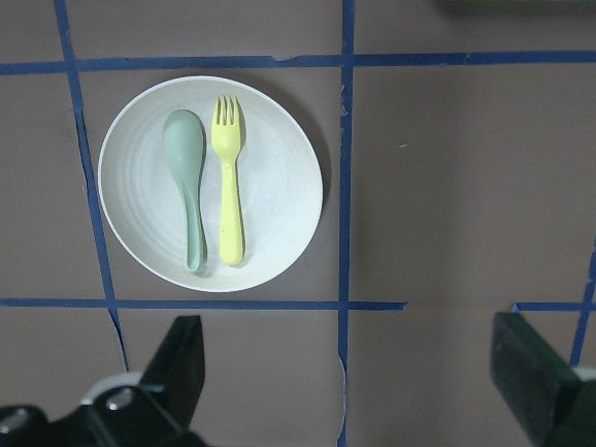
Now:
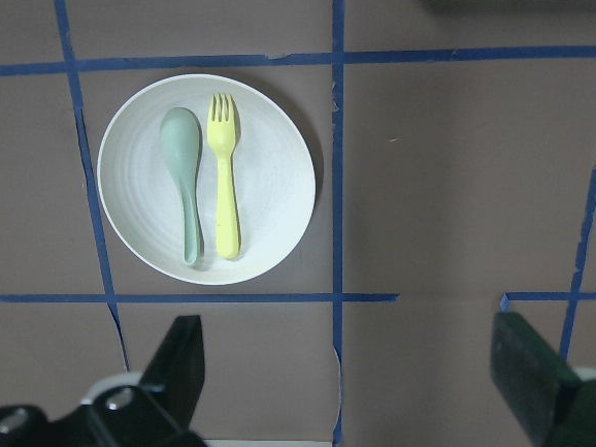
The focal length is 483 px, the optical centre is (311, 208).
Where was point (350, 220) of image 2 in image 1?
[357, 227]
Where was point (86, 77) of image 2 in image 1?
[86, 78]
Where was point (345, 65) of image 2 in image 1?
[355, 68]
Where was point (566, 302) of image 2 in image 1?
[578, 313]
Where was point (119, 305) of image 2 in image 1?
[119, 310]
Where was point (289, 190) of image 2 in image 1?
[295, 196]
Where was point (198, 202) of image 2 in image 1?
[201, 207]
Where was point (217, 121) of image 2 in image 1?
[221, 124]
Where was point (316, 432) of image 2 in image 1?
[320, 440]
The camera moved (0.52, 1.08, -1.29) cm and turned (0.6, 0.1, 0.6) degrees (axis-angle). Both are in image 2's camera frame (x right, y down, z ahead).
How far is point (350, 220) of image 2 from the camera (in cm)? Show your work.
Match in image 1: (357, 227)
Lens distortion: small
With the camera's turn undone = (357, 227) rotated by (-0.6, -0.1, -0.6) degrees = (356, 232)
Shift in y = 232 − 220 = 12 px
Pixels from centre = 232 − 208 = 24 px
Depth = (focal length × move down − pixels from centre × move ahead) / shift = (483 × 1.08 − 24 × (-1.29)) / 12 = (521.64 − (-30.96)) / 12 = 552.6 / 12 = 46.1 cm
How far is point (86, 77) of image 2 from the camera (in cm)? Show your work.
Match in image 1: (86, 78)
Lens distortion: small
With the camera's turn undone = (86, 78) rotated by (-0.6, -0.1, -0.6) degrees = (84, 86)
Shift in y = 86 − 77 = 9 px, too small to triangulate
Depth ≈ 43.4 cm
